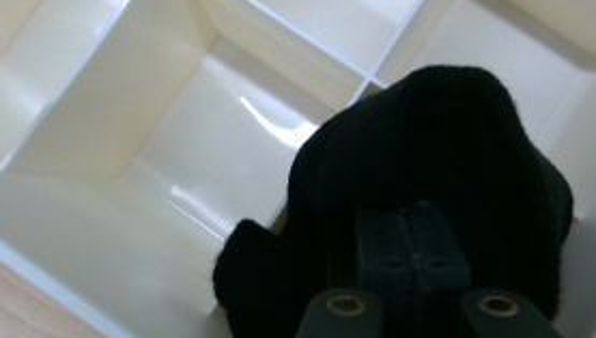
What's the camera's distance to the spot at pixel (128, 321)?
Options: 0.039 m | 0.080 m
0.080 m
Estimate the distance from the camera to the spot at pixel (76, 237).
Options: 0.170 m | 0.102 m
0.102 m
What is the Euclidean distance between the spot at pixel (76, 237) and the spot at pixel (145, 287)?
0.018 m.
